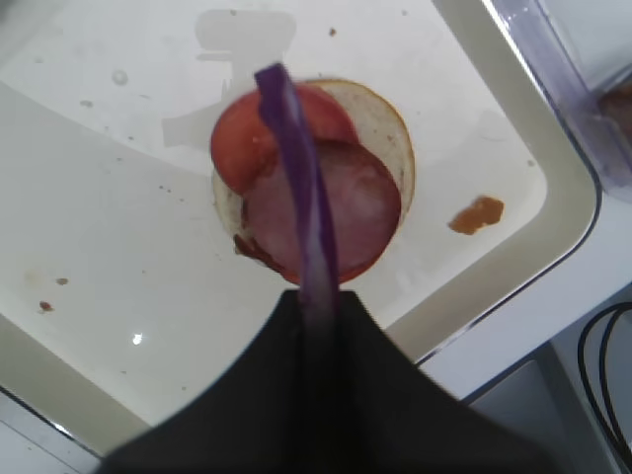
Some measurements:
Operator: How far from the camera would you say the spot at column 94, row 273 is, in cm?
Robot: about 22.0 centimetres
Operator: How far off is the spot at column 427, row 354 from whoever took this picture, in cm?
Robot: about 23.2 centimetres
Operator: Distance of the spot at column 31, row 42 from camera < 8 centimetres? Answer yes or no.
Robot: no
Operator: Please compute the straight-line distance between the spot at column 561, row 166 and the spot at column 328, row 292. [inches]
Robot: about 6.3 inches
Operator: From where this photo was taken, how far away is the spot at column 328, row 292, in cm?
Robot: about 10.7 centimetres
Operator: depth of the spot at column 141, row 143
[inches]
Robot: about 8.0 inches
